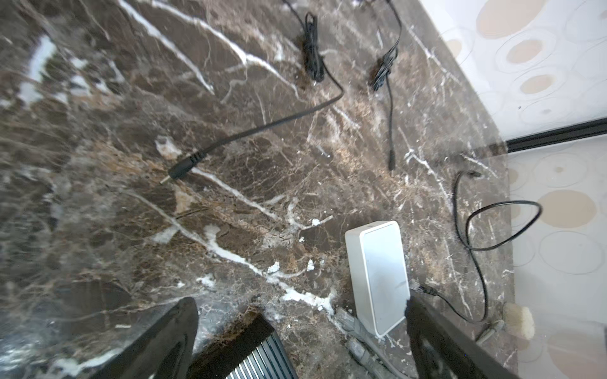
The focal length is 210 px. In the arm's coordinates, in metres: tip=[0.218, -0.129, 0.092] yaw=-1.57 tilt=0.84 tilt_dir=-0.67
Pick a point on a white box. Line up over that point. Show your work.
White box: pixel (374, 243)
Going straight down, the gripper lands at: (233, 275)
Error right in the image ≈ 0.142 m
Error up in the image ≈ 0.016 m
Image right, in the arm's axes = (cos(yaw), sin(yaw)) = (cos(-1.57), sin(-1.57)) = (0.001, -1.000)
Image up, in the arm's axes = (-sin(yaw), cos(yaw)) = (1.000, 0.001)
Move = error right × image right + error up × image up = 0.142 × (0.001, -1.000) + 0.016 × (1.000, 0.001) = (0.016, -0.142) m
New position = tip + move = (0.218, -0.129) + (0.016, -0.142) = (0.234, -0.271) m
Distance to move = √(0.016² + (-0.142)²) = 0.143 m
Lined up already (within 0.02 m)? 0.143 ≥ 0.02, so no
